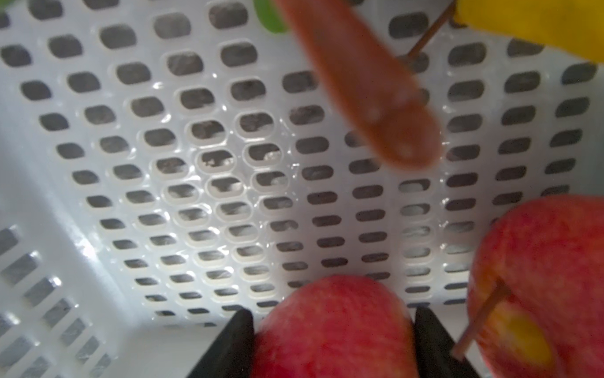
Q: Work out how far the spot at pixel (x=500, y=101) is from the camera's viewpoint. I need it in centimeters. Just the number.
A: 8.0
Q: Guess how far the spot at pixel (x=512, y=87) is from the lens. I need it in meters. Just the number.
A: 0.078
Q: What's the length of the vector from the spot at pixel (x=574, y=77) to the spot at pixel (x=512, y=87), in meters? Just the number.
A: 0.017
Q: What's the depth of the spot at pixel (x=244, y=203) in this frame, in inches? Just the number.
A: 4.3
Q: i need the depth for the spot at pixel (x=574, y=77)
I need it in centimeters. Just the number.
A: 7.4
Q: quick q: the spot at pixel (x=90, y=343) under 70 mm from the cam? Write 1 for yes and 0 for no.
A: 0
